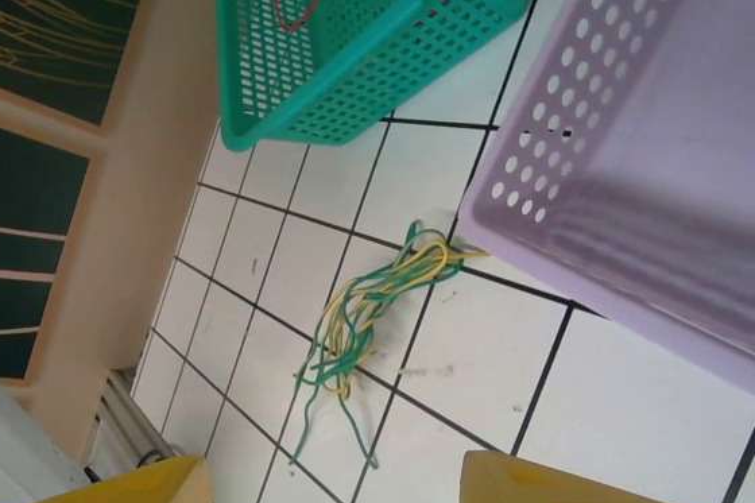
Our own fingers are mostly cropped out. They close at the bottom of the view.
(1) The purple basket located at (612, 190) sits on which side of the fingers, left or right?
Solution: Right.
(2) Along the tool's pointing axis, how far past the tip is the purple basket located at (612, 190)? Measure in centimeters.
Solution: 22.6 centimeters.
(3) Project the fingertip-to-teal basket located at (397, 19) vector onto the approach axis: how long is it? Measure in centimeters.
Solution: 27.9 centimeters.
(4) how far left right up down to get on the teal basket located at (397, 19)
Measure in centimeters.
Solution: 4.0 centimeters to the right, then 7.3 centimeters up.
